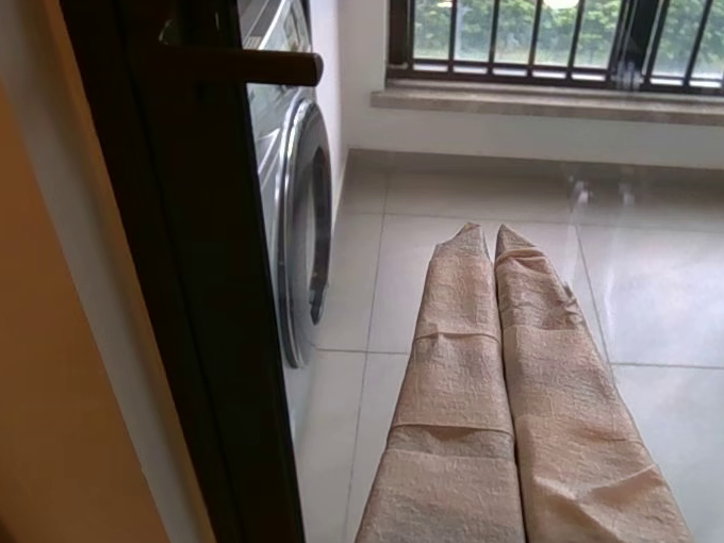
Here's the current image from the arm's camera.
### Estimate the camera's range to the spot at (161, 538).
72.1 cm.

### Depth estimate for the spot at (159, 188), please.
56.3 cm.

### Which is at less depth: the spot at (257, 359) or the spot at (44, 214)?
The spot at (44, 214).

